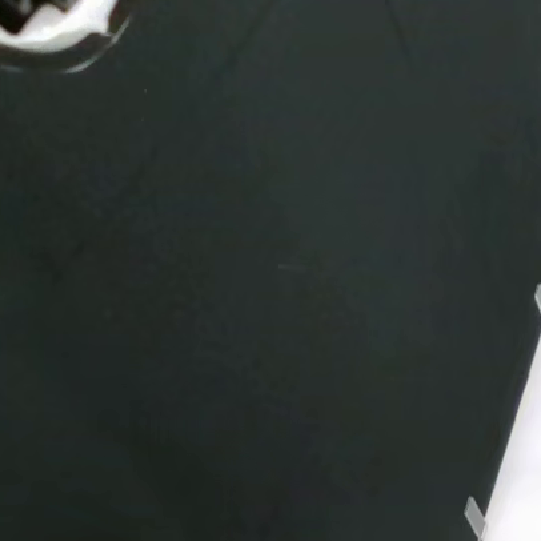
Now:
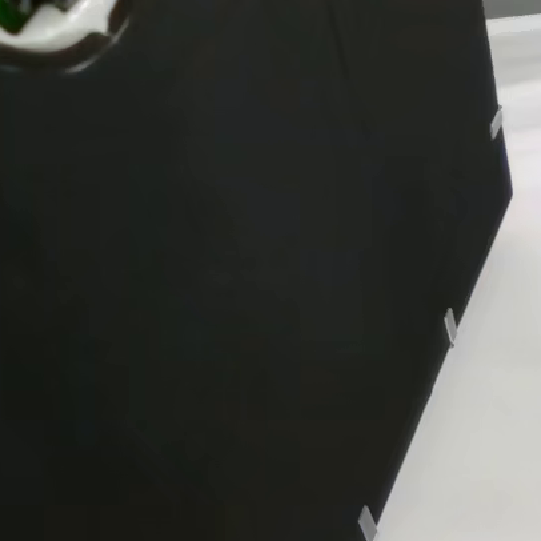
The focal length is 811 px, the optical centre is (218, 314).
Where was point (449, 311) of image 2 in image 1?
[539, 287]
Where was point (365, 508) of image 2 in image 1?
[470, 499]
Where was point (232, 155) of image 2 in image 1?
[293, 145]
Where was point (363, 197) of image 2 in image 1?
[434, 177]
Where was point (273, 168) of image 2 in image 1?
[337, 155]
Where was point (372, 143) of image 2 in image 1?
[438, 120]
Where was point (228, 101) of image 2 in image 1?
[284, 91]
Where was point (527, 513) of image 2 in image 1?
out of view
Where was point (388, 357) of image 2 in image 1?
[478, 341]
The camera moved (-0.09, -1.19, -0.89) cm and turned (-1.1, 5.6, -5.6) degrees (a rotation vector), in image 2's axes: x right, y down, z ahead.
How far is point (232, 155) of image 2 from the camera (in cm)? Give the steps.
Match in image 1: (293, 145)
Lens distortion: small
With the camera's turn undone = (293, 145) rotated by (1.1, -5.6, 5.6) degrees = (231, 134)
Parallax in y = 134 - 155 = -21 px
Pixels from centre = 134 - 314 = -180 px
Depth = (focal length * move down - pixels from centre * move ahead) / parallax = (811 * (-1.19) - (-180) * (-0.89)) / (-21) = (-965.09 - 160.2) / (-21) = -1125.29 / (-21) = 53.6 cm
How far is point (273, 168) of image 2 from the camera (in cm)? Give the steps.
Match in image 1: (337, 155)
Lens distortion: small
With the camera's turn undone = (337, 155) rotated by (1.1, -5.6, 5.6) degrees = (273, 149)
Parallax in y = 149 - 168 = -19 px
Pixels from centre = 149 - 314 = -165 px
Depth = (focal length * move down - pixels from centre * move ahead) / parallax = (811 * (-1.19) - (-165) * (-0.89)) / (-19) = (-965.09 - 146.85) / (-19) = -1111.94 / (-19) = 58.5 cm
